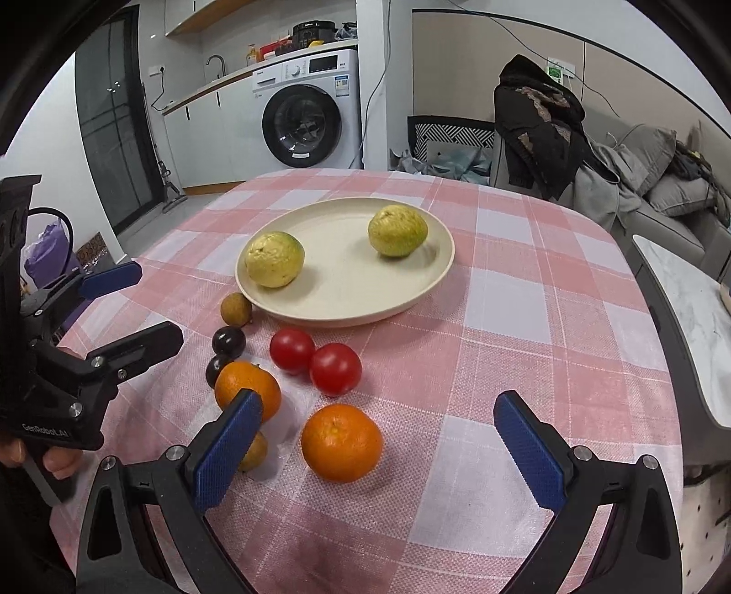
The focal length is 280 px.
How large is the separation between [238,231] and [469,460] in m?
0.364

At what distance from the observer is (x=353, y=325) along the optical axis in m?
0.186

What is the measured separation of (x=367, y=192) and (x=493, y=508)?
40.7 centimetres

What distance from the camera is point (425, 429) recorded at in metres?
0.150

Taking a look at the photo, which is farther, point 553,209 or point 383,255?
point 553,209

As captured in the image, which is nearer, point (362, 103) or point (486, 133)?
point (362, 103)

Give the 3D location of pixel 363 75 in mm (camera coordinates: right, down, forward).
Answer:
(-71, -1104, 928)

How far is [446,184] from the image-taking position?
0.411 m

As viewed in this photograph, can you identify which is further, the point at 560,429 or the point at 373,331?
the point at 373,331

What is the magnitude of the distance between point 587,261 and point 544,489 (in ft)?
1.008

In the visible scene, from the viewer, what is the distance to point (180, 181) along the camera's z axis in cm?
178.7

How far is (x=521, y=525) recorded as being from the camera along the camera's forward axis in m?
0.103

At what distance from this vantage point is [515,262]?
0.258m

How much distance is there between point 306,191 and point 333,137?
997 mm

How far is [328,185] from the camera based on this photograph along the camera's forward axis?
426 millimetres

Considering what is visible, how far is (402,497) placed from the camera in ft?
0.403

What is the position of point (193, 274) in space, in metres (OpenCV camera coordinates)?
(-0.213, -0.048, 0.269)
